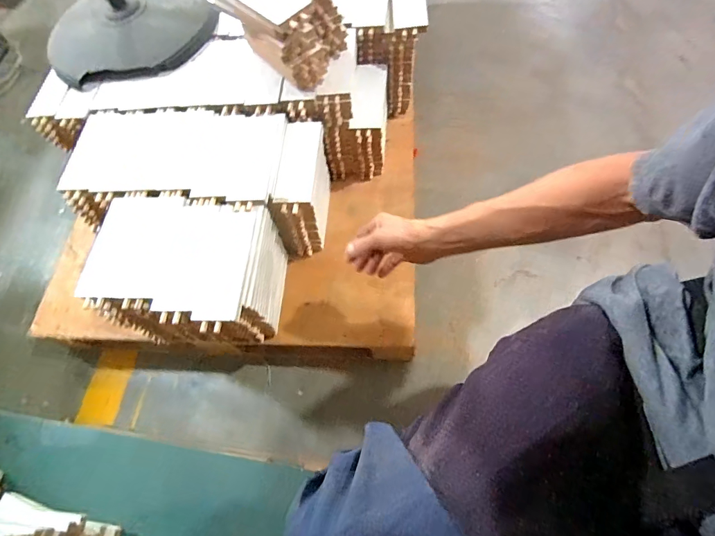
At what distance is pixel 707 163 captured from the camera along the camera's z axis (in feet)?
0.825

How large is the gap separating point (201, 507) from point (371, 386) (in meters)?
0.375

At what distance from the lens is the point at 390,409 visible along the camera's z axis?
0.790 m

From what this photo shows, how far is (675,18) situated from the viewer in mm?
1219

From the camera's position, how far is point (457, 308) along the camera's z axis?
861 mm

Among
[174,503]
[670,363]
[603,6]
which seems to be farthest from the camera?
[603,6]

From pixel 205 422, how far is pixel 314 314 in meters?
0.347

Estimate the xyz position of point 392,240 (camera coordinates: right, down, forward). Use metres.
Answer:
(0.045, -0.035, 0.500)

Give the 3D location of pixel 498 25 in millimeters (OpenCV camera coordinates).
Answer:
(467, -802, 1284)

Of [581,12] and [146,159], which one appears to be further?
[581,12]

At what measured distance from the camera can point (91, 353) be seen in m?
0.888

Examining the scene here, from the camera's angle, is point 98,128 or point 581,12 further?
point 581,12

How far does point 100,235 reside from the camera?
0.651 metres

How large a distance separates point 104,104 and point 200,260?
0.438 meters

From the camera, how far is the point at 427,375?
81.8cm

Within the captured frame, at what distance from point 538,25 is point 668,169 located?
50.85 inches

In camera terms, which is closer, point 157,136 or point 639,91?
point 157,136

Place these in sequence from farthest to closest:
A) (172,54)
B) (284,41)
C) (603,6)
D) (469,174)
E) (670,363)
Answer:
(603,6)
(469,174)
(172,54)
(284,41)
(670,363)

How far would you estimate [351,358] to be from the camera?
0.848 metres

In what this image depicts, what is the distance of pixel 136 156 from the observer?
0.701m

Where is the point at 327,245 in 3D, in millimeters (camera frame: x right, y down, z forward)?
(-64, -48, 821)

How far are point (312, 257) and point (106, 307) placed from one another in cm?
37.3
